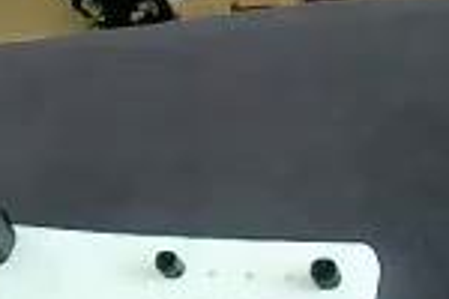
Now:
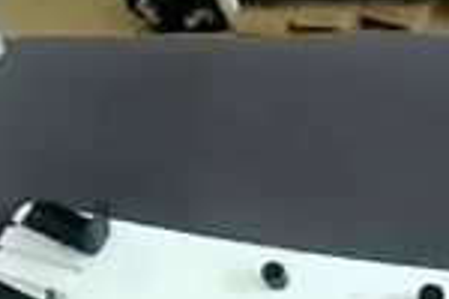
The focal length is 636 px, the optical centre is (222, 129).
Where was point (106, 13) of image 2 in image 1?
[51, 15]
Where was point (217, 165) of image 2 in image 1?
[118, 158]
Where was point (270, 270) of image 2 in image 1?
[164, 259]
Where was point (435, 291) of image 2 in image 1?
[328, 265]
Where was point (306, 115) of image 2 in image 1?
[204, 97]
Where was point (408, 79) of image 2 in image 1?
[306, 49]
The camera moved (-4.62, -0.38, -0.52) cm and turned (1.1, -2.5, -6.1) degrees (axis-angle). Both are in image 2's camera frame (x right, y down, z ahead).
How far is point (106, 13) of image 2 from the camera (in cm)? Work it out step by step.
In image 1: (51, 15)
Lens distortion: too large to triangulate
Depth by eye ~ 216.1 cm
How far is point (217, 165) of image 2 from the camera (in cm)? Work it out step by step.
In image 1: (118, 158)
Lens distortion: small
Without the rotation = (118, 158) rotated by (-1.1, 2.5, 6.1) degrees = (143, 160)
Parallax in x = 143 - 217 = -74 px
Pixels from centre = 143 - 222 = -79 px
Depth = (focal length * move right - pixels from centre * move ahead) / parallax = (636 * (-4.62) - (-79) * (-0.52)) / (-74) = (-2938.32 - 41.08) / (-74) = -2979.4 / (-74) = 40.3 cm
